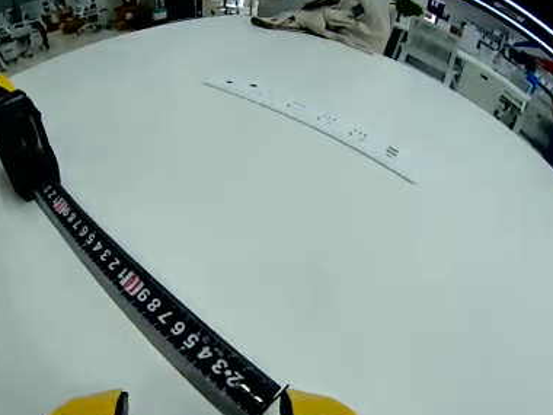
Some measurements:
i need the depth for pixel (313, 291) 19.1 centimeters
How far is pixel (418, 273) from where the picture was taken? 22.0 centimeters
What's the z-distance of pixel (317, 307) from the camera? 18.3 centimeters
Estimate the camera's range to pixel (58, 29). 346.5 centimeters
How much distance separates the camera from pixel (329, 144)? 32.3 centimeters
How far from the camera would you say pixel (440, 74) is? 229.8 centimeters
